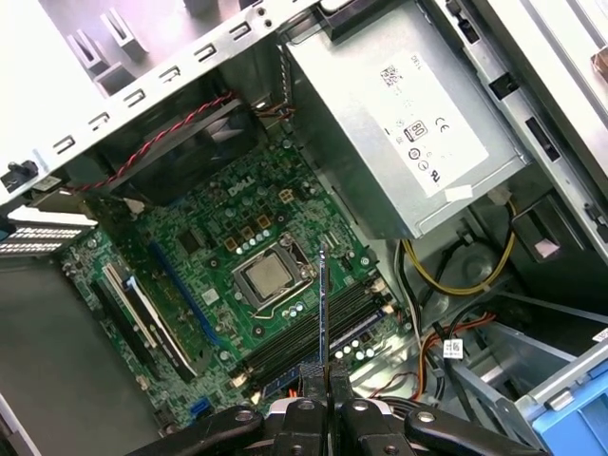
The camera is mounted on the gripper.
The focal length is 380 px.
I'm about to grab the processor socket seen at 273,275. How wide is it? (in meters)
~0.048 meters
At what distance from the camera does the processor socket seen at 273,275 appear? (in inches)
~13.6 inches
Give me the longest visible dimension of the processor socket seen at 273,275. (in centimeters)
~6.7 centimeters
